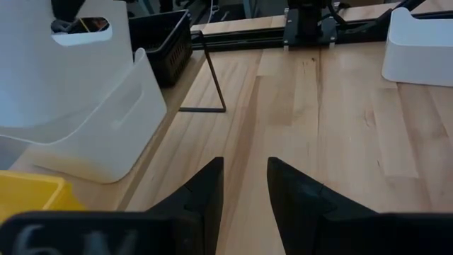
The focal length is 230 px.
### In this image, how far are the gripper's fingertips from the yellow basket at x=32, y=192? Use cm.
Approx. 19.5 centimetres.

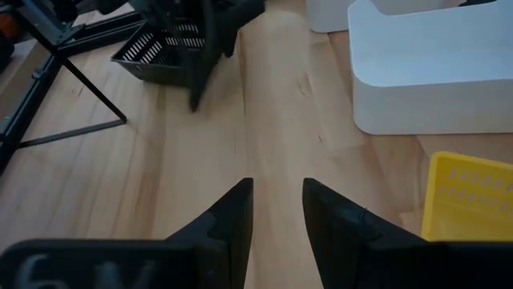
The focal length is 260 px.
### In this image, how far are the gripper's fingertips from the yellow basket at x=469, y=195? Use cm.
Approx. 19.8 centimetres.

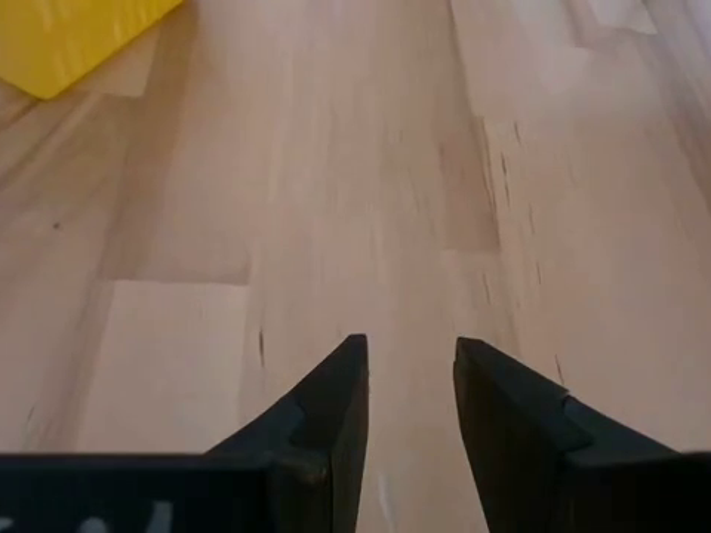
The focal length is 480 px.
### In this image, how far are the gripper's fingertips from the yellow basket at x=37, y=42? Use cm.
Approx. 15.5 centimetres.

